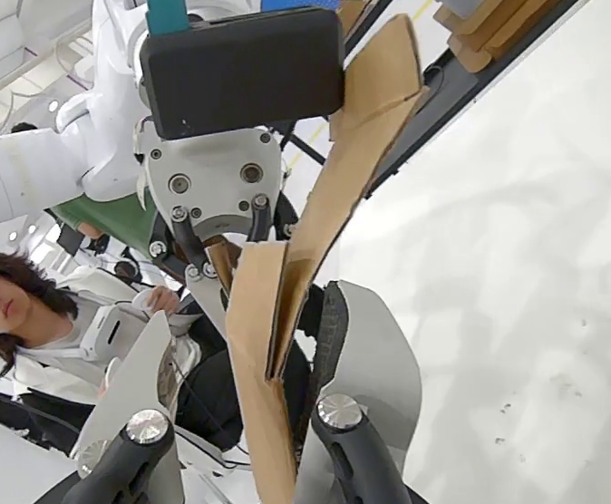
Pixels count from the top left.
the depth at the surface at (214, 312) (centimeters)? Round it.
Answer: 23 cm
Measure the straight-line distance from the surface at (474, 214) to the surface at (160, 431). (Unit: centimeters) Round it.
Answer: 38 cm
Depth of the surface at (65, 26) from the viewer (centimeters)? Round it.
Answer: 518 cm
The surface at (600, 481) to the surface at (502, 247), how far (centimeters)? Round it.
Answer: 19 cm
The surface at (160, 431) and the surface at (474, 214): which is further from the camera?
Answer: the surface at (474, 214)
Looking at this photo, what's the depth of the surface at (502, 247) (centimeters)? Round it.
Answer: 36 cm
